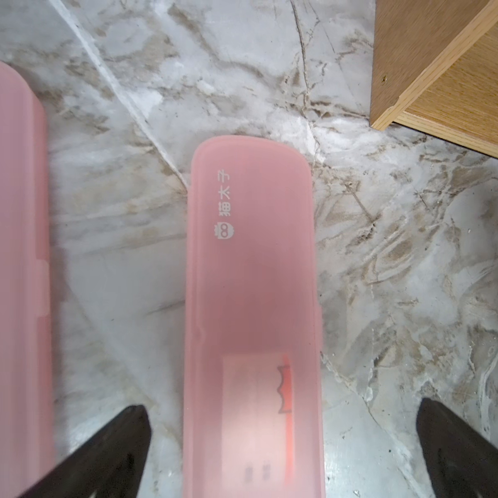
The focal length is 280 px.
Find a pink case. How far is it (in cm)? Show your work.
Pixel: (253, 317)
Edges: (186, 317), (320, 317)
Size in the image = 320 - 186 = 134 px
Actual size ~ 7.5 cm
Distance from the camera = focal length * actual size / size in the image = 280 * 7.5 / 134 = 15.7 cm
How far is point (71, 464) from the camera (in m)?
0.068
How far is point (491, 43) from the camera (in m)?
0.236
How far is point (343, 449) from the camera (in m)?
0.177
